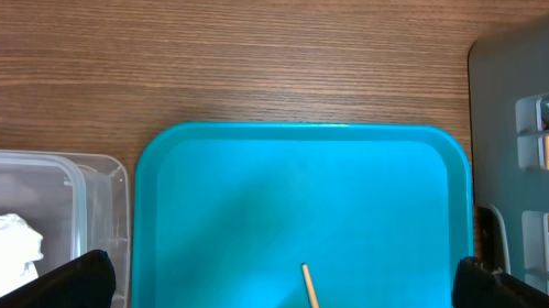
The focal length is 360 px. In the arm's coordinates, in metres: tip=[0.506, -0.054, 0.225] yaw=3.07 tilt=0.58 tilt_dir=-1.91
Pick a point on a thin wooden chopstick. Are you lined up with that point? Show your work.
Thin wooden chopstick: pixel (304, 265)
Spot straight below the gripper: (238, 205)
Offset right in the picture ~ 0.059 m
Offset up in the picture ~ -0.053 m
Picture right, in the arm's axes = (cos(yaw), sin(yaw)) = (cos(3.07), sin(3.07)) = (-0.997, 0.072)
Picture up, in the arm's axes = (-sin(yaw), cos(yaw)) = (-0.072, -0.997)
Move = offset right * picture right + offset up * picture up = 0.059 * (-0.997, 0.072) + (-0.053) * (-0.072, -0.997) = (-0.055, 0.057) m
Goal = tip + move = (0.506, -0.054) + (-0.055, 0.057) = (0.451, 0.003) m
Length of the move = sqrt((-0.055)**2 + 0.057**2) = 0.079 m
Lined up (within 0.02 m)? 0.079 >= 0.02, so no
